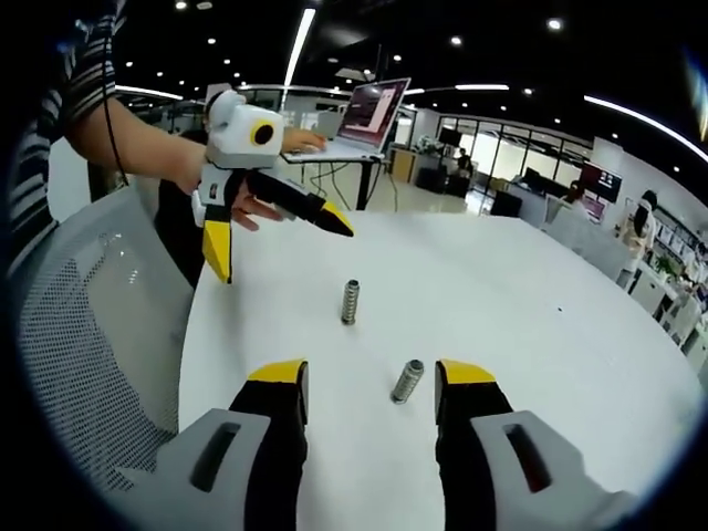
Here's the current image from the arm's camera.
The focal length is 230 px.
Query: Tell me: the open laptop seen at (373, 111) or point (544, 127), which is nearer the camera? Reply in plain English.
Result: Comparing the open laptop seen at (373, 111) and point (544, 127), the smaller distance from the camera belongs to the open laptop seen at (373, 111).
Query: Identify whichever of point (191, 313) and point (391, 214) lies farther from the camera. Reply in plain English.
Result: Seen from the camera, of point (191, 313) and point (391, 214) the further one is point (391, 214).
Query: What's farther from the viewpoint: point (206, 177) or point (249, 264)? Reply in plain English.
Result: Of point (206, 177) and point (249, 264), the more remote from the camera is point (249, 264).
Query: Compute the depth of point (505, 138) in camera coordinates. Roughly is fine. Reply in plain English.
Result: Relative to the camera, point (505, 138) sits at a depth of 172 in.
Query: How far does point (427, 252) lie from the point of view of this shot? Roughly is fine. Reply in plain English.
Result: The camera depth at point (427, 252) is 18 in.
